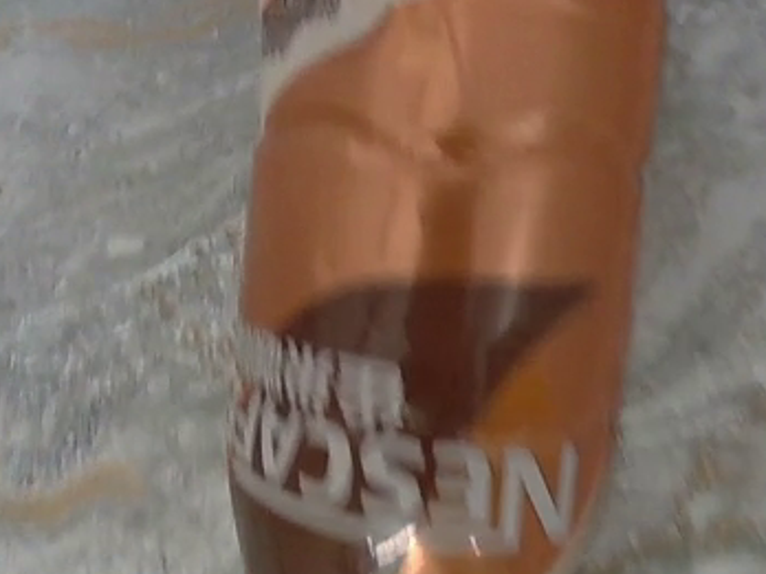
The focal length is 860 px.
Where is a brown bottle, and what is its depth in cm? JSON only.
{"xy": [463, 69], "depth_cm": 9.6}
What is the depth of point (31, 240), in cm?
16.8
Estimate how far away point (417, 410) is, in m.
0.098
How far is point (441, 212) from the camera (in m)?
0.097
